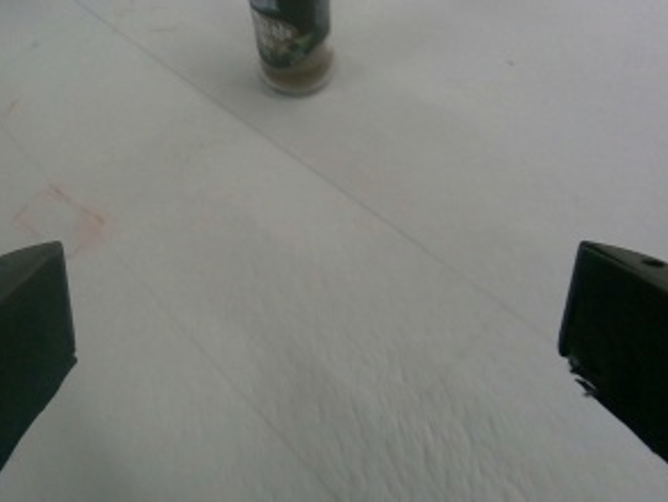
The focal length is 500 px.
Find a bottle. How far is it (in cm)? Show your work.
Location: (285, 26)
Edges: (253, 26), (330, 26)
Span in the image = 330 − 253 = 77 px
Physical span ≈ 3.6 cm
Depth = focal length × physical span ÷ span in the image = 500 × 3.6 ÷ 77 = 23.4 cm
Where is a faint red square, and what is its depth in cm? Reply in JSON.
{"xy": [60, 216], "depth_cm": 23.8}
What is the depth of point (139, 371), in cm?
19.3
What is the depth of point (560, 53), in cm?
25.1
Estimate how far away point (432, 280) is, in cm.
19.7
